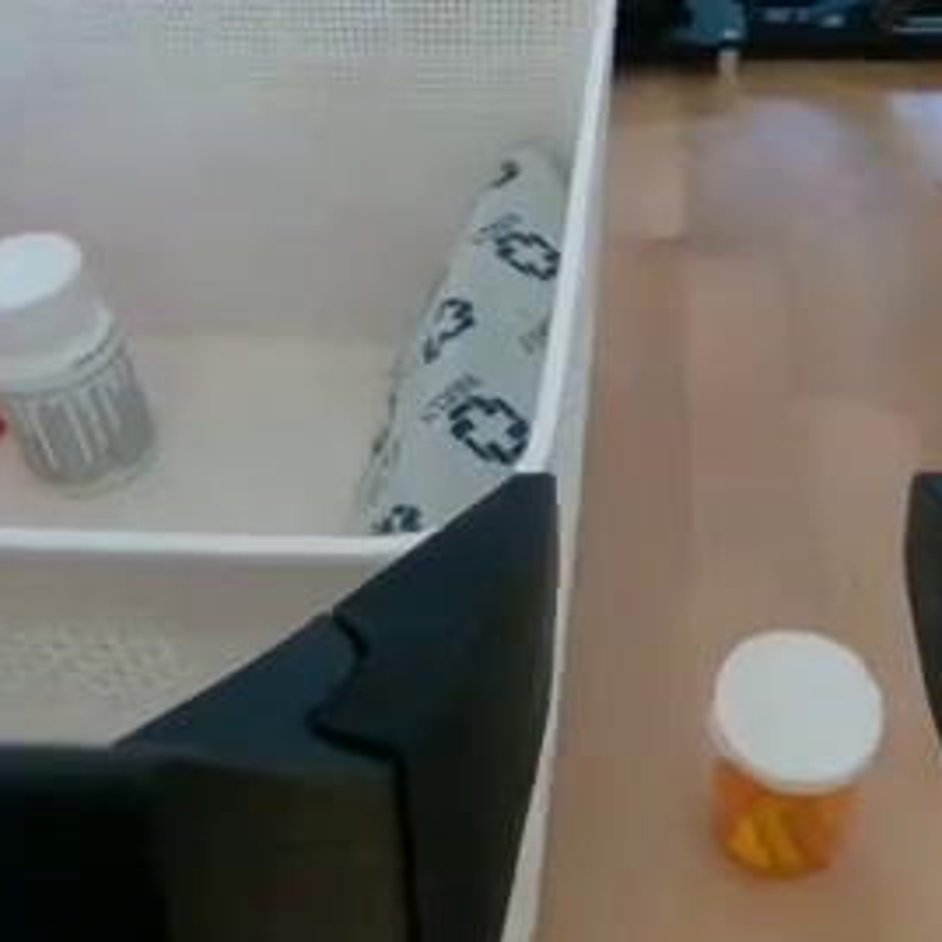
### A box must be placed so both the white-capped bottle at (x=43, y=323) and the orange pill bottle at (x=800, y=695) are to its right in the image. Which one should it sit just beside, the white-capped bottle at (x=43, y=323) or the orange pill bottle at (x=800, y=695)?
the white-capped bottle

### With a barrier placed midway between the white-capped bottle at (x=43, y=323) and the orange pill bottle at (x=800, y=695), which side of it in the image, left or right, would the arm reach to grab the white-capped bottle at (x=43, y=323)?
left

